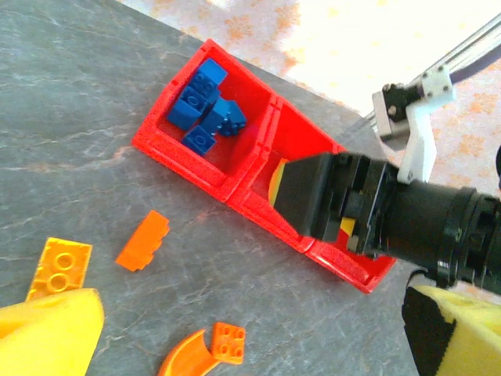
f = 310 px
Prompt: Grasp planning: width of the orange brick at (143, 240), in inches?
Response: 1.0 inches.

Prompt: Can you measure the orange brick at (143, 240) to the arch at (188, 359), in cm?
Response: 10.8 centimetres.

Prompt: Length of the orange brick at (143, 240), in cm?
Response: 5.5 centimetres.

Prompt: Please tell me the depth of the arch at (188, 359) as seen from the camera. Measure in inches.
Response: 10.2 inches.

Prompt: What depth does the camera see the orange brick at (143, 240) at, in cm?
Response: 26.7 centimetres.

